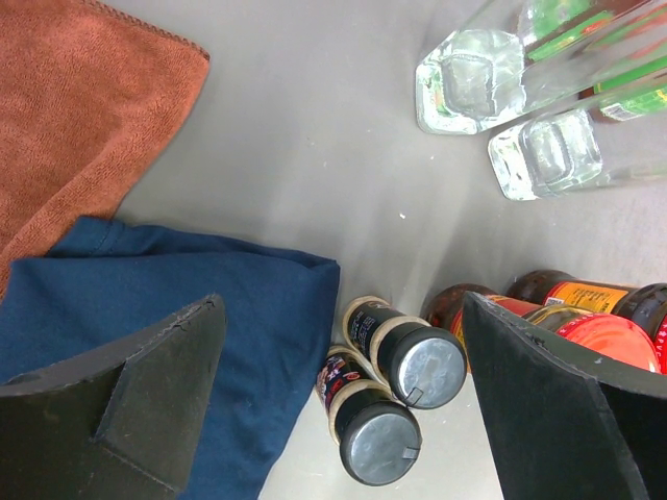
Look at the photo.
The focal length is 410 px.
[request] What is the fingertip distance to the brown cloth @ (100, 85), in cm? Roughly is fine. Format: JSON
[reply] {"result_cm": 20}
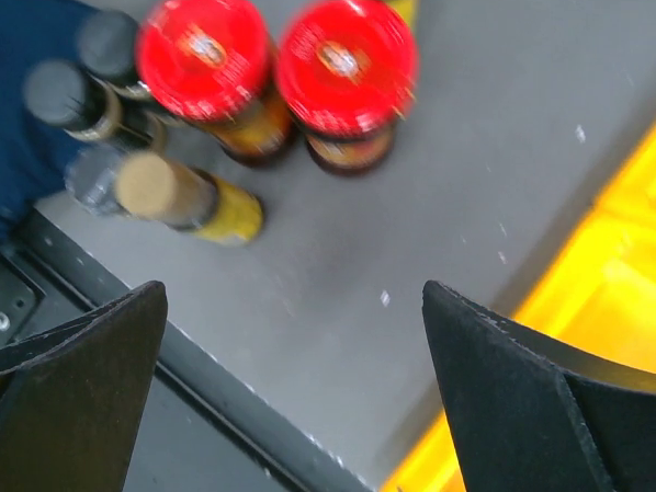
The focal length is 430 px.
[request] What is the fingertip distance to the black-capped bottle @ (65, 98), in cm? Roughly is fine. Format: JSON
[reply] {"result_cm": 19}
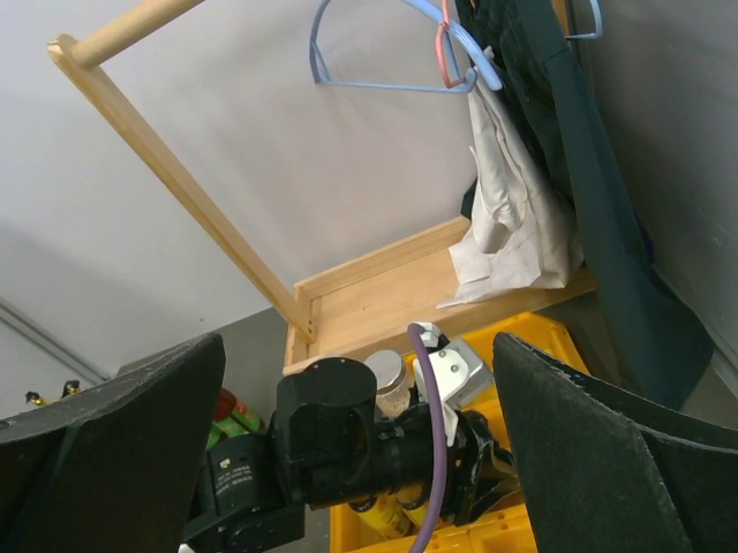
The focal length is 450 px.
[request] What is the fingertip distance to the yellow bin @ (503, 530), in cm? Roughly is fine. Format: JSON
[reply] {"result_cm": 38}
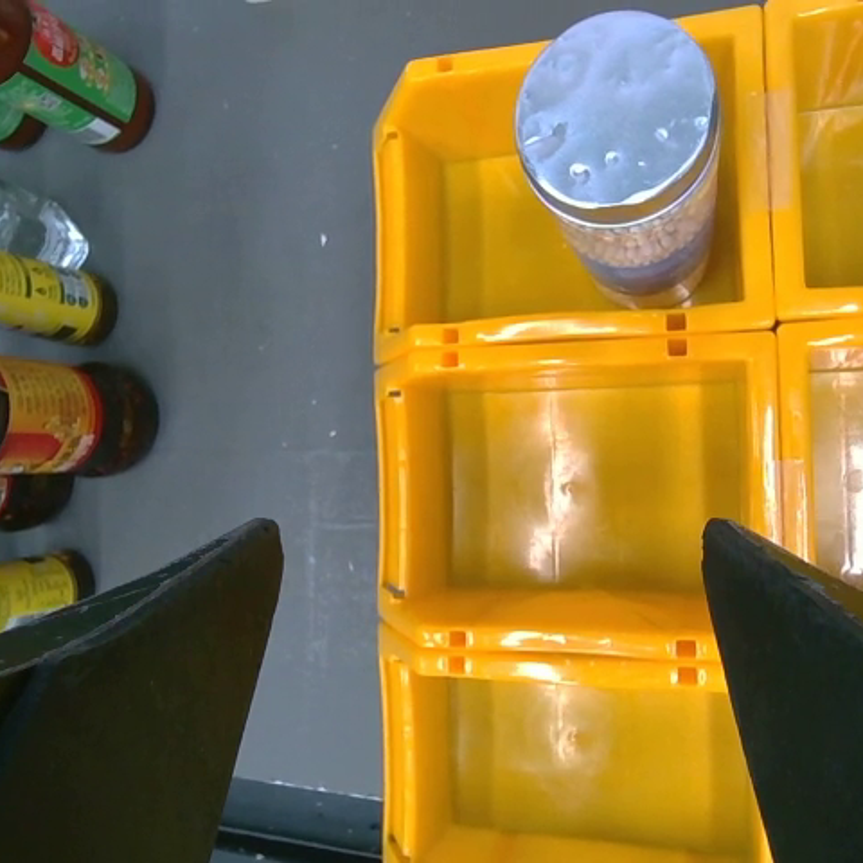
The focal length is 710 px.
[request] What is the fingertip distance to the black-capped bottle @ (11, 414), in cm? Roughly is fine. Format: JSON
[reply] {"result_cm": 28}
